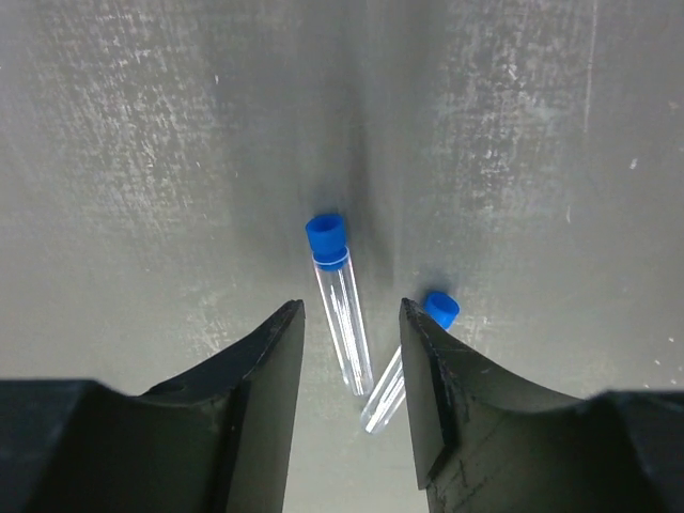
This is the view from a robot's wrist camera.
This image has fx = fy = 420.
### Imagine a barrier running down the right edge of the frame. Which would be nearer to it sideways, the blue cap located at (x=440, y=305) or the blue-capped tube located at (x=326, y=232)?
the blue cap

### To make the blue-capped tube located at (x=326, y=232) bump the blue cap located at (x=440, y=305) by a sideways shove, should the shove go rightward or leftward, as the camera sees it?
rightward

